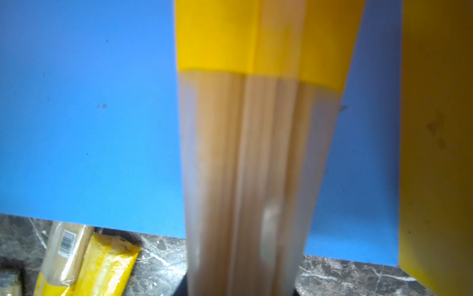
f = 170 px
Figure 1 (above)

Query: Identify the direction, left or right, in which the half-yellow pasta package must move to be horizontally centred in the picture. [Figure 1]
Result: Right
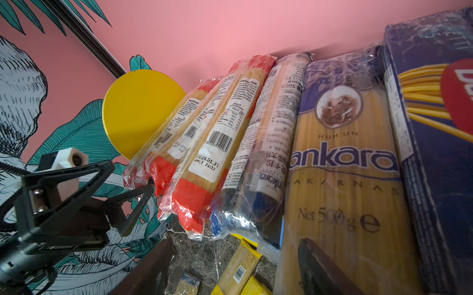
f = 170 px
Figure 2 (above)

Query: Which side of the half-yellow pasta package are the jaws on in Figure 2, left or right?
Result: Left
